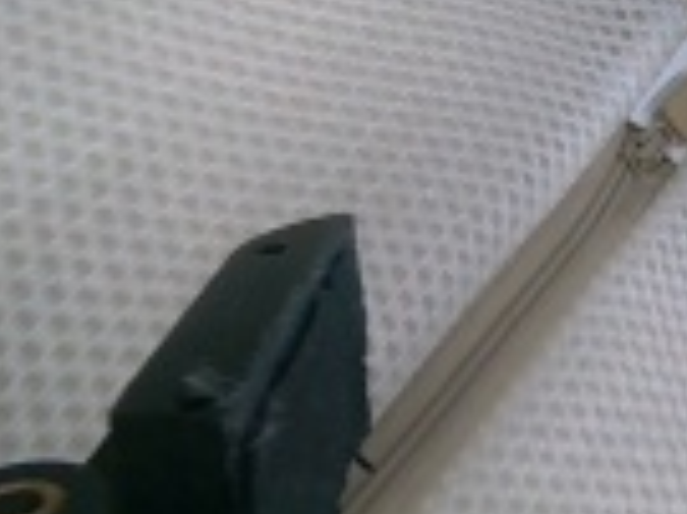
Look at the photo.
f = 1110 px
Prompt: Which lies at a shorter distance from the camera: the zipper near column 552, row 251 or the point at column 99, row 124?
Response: The point at column 99, row 124.

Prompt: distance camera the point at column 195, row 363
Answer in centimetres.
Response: 8 centimetres.

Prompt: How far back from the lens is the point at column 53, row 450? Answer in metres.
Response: 0.14 metres.

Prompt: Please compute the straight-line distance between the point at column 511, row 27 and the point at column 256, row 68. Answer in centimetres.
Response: 5 centimetres.

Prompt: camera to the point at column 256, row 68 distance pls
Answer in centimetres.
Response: 17 centimetres.

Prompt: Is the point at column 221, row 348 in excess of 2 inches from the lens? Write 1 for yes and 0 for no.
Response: 1

